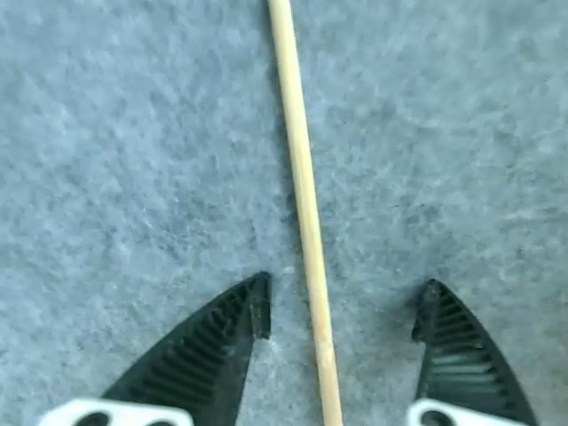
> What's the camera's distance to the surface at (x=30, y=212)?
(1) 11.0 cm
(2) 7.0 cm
(1)
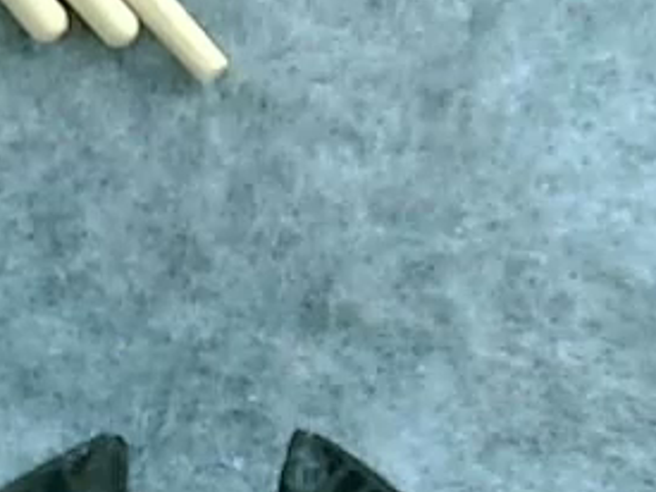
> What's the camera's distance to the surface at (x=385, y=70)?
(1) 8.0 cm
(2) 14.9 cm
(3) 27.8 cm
(2)
